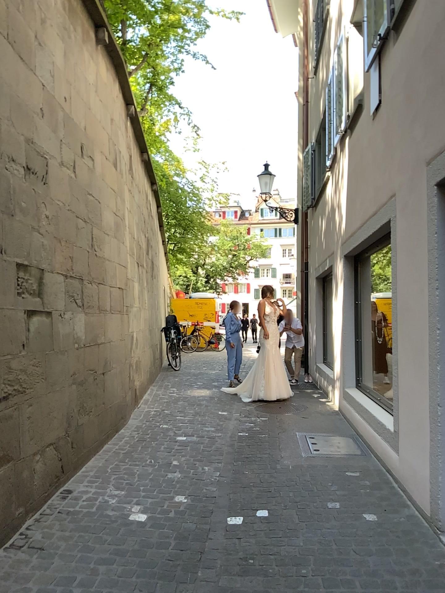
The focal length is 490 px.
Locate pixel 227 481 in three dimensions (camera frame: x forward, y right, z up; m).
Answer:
(3.88, 0.03, -1.47)

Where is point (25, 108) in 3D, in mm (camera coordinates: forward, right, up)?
(3387, -1357, 1275)

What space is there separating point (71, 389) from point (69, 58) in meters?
2.95

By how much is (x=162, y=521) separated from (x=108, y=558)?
0.53 m

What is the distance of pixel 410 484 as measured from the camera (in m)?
3.33

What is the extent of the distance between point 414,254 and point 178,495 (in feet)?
7.72

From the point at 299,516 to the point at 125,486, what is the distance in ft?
4.42

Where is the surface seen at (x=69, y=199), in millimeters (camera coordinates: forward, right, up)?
(4215, -1313, 816)

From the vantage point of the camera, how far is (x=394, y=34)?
3.70 meters

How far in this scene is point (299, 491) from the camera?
3.62 metres

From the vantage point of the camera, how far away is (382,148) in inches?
162

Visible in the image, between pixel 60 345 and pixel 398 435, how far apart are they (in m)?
2.63

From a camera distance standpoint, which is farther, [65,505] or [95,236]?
[95,236]

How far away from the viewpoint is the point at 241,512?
130 inches

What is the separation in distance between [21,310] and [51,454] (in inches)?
44.0

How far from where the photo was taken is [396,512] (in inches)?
126

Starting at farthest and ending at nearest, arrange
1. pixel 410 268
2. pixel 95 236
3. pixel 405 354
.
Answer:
pixel 95 236
pixel 405 354
pixel 410 268

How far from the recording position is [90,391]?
14.9ft

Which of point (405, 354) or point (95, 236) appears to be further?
point (95, 236)

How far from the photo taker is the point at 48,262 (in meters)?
3.68

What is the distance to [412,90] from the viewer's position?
10.8ft

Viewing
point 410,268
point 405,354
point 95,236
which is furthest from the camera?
point 95,236
